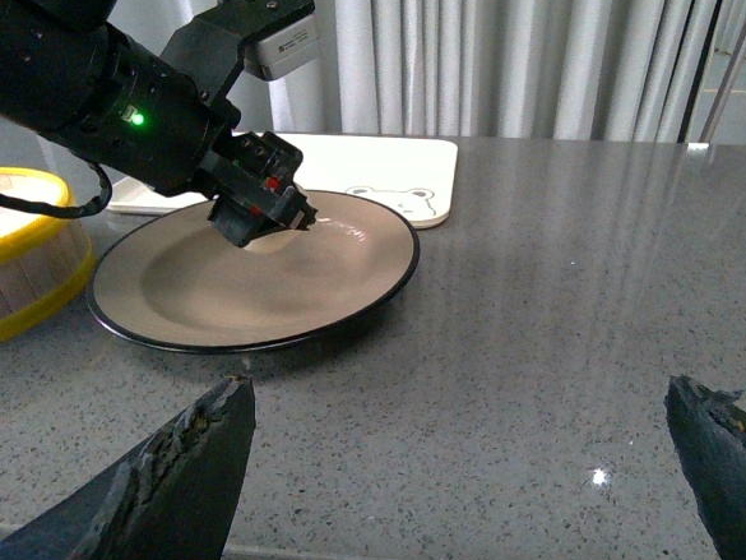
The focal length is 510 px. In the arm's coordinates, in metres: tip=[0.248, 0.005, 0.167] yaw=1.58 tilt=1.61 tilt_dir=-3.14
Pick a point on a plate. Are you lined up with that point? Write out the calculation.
Plate: pixel (193, 295)
Going straight down, the gripper lands: below the picture
Error right in the picture: about -0.164 m
Error up in the picture: about 0.235 m
Picture right, in the arm's axes = (cos(yaw), sin(yaw)) = (cos(1.58), sin(1.58)) = (-0.009, 1.000)
Picture up, in the arm's axes = (-sin(yaw), cos(yaw)) = (-1.000, -0.009)
Move = error right * picture right + error up * picture up = -0.164 * (-0.009, 1.000) + 0.235 * (-1.000, -0.009) = (-0.234, -0.166) m
New position = tip + move = (0.248, 0.005) + (-0.234, -0.166) = (0.014, -0.161) m
Length of the move = sqrt((-0.234)^2 + (-0.166)^2) = 0.287 m
Lined up (within 0.02 m)? 0.287 >= 0.02, so no
